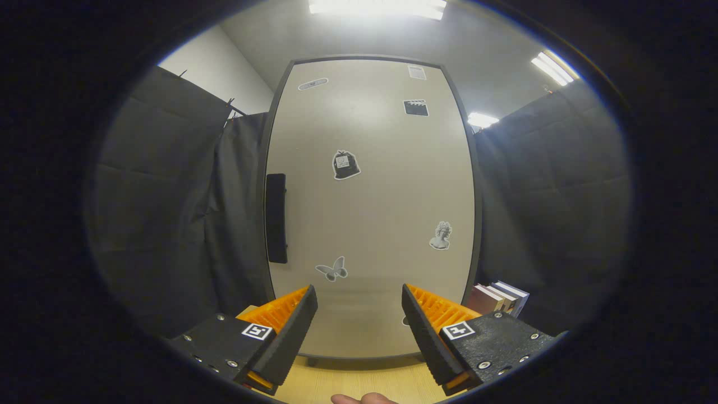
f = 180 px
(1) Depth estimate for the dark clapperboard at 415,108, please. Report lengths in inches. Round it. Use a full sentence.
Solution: Looking through the camera, the dark clapperboard at 415,108 is about 11 in away.
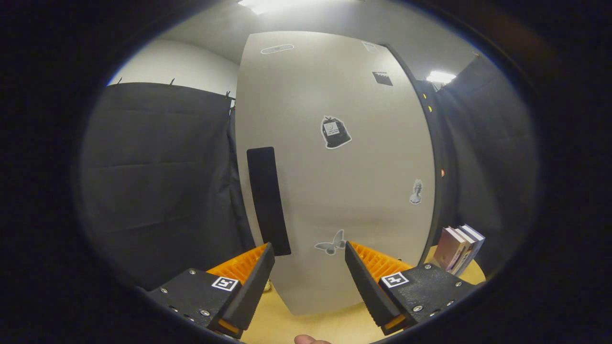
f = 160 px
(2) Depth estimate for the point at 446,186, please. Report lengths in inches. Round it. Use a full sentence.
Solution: Looking through the camera, the point at 446,186 is about 28 in away.
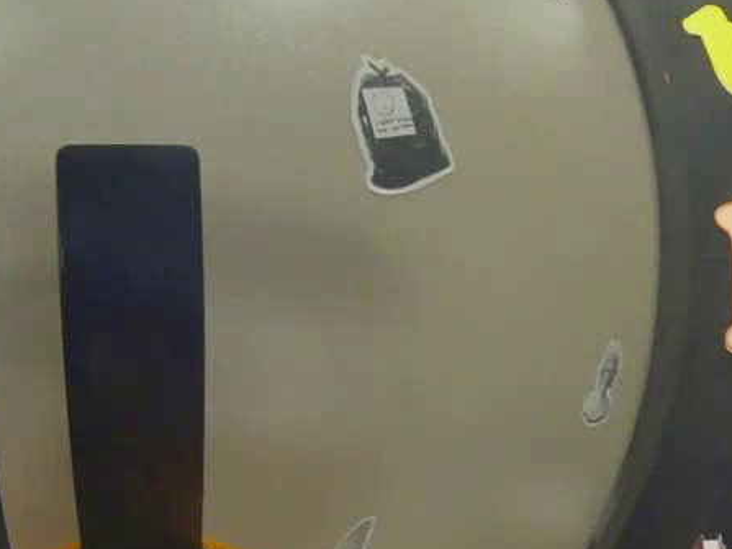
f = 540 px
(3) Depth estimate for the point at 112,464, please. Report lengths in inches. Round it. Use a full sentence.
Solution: Looking through the camera, the point at 112,464 is about 4 in away.
